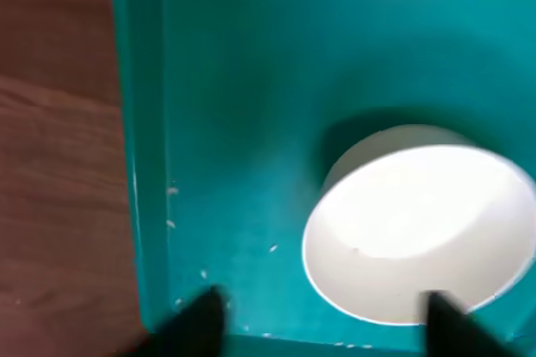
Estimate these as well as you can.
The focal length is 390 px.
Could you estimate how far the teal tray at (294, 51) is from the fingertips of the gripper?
about 5.1 inches

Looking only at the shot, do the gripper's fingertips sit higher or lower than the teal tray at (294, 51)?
lower

